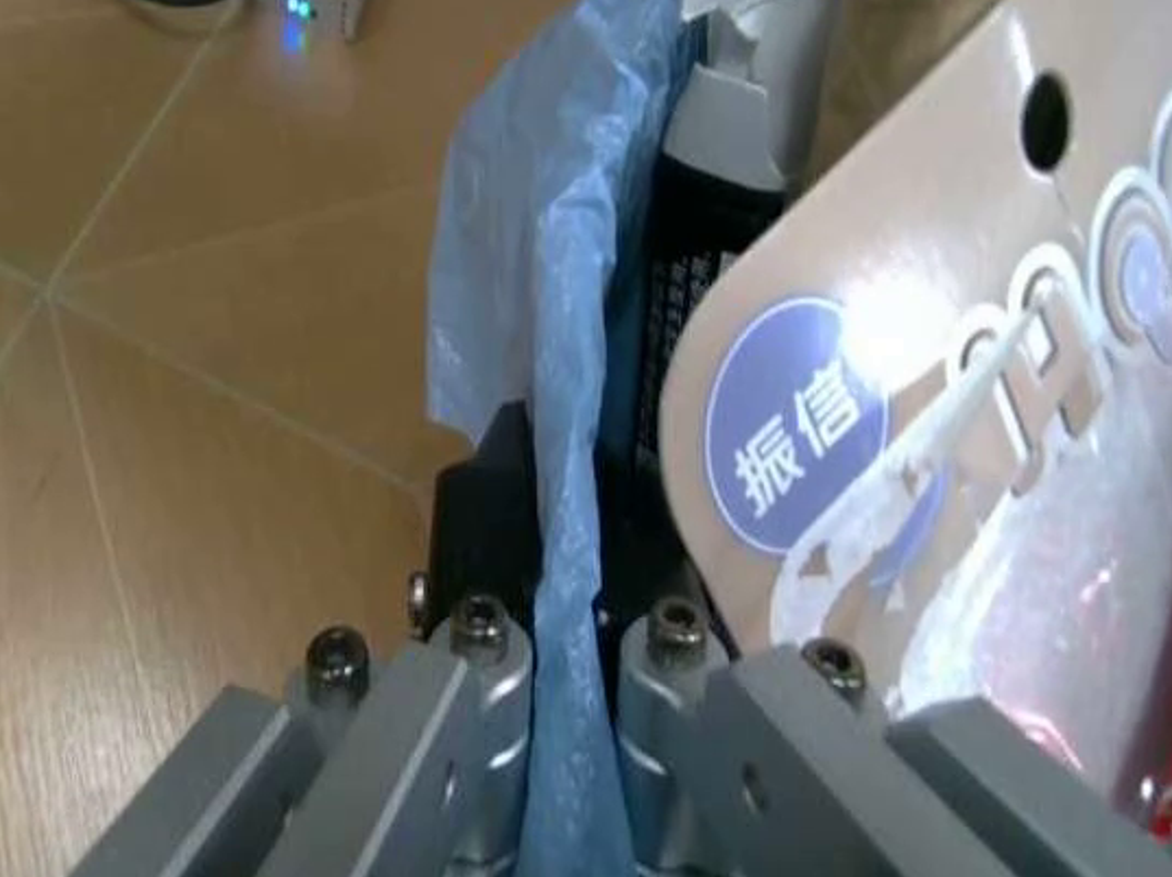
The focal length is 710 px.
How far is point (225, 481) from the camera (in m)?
0.349
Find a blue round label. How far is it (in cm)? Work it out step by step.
Location: (797, 426)
Endpoints: (725, 359), (853, 481)
Apparent span = √((853 - 725)² + (481 - 359)²) = 177 px
Actual span ≈ 2.0 cm
Depth = focal length · actual span / apparent span = 710 · 2.0 / 177 = 8.0 cm
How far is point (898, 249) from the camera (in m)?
0.081
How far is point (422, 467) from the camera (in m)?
0.383
